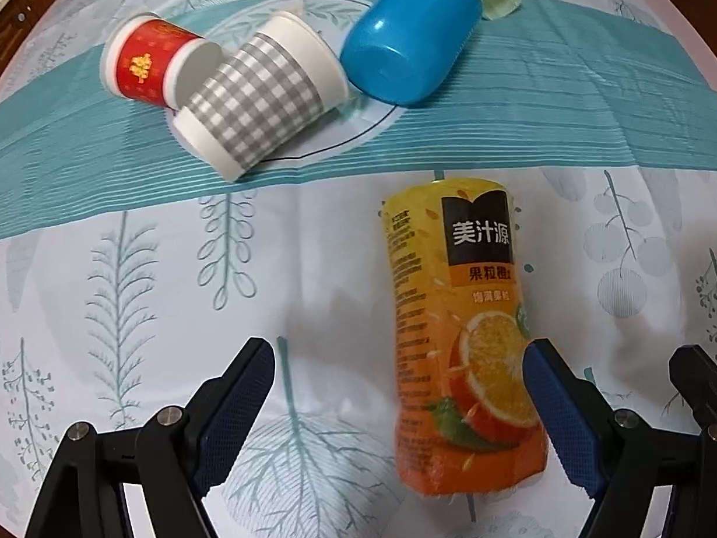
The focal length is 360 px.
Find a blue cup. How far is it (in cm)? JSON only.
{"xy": [404, 46], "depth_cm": 18.0}
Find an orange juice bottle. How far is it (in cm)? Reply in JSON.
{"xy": [469, 433], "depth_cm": 10.8}
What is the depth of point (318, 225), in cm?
19.4
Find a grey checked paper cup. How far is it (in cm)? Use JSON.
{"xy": [284, 77], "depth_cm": 16.0}
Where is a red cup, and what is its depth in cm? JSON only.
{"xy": [155, 62], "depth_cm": 16.8}
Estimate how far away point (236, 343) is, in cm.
16.9
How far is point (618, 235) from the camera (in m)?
0.206
